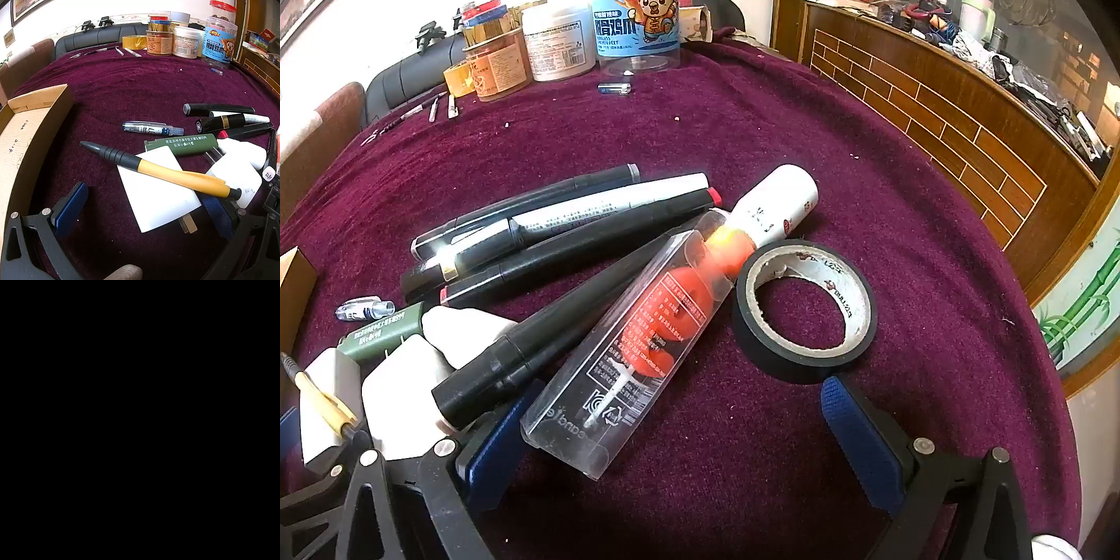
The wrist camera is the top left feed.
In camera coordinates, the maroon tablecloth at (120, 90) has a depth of 0.21 m.
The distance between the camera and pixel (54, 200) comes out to 0.10 m.
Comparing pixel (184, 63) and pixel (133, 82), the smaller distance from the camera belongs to pixel (133, 82).
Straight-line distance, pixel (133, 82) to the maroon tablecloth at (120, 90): 0.04 m.
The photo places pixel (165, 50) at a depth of 0.32 m.
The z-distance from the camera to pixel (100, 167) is 0.12 m.
